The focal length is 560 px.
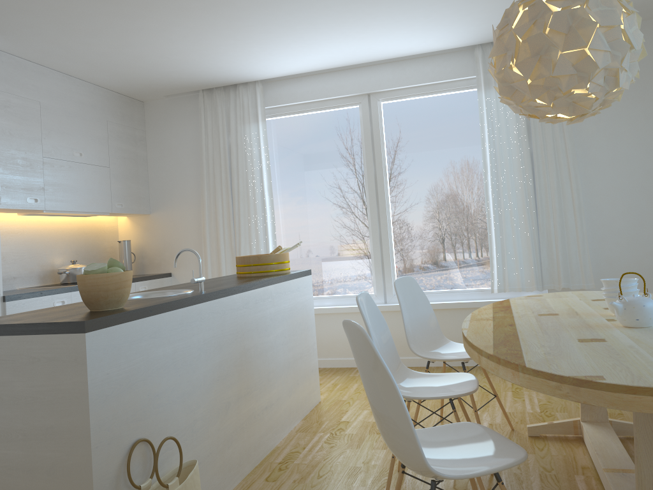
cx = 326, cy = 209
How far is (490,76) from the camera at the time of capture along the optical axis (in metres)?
4.78

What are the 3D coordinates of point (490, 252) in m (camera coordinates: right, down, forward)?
(1.37, 0.36, 4.74)

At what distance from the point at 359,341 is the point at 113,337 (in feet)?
2.93

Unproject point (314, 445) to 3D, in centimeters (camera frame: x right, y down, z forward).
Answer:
(-7, 134, 320)

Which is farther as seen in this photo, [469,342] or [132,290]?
[132,290]

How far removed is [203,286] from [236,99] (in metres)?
3.07

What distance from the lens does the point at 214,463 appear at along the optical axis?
255 cm

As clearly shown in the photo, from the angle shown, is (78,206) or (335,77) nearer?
(78,206)

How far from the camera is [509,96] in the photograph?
2.50m

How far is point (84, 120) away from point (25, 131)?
691 millimetres

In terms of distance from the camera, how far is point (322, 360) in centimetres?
515

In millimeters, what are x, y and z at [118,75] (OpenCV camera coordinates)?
(-1790, -1153, 4867)

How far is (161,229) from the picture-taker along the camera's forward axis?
18.6 ft

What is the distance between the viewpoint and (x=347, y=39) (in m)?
4.41

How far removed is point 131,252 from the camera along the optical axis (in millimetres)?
5635

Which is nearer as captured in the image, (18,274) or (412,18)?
(412,18)

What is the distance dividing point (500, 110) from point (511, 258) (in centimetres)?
123

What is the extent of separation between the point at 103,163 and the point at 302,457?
328 cm

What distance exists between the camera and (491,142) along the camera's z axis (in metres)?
4.76

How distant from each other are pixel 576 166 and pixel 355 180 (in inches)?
73.8

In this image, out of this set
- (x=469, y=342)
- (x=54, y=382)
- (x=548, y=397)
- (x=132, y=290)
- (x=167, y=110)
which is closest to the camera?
(x=54, y=382)

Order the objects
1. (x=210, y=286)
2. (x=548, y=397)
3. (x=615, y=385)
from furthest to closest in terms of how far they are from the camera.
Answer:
(x=548, y=397)
(x=210, y=286)
(x=615, y=385)

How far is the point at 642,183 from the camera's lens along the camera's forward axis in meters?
4.46
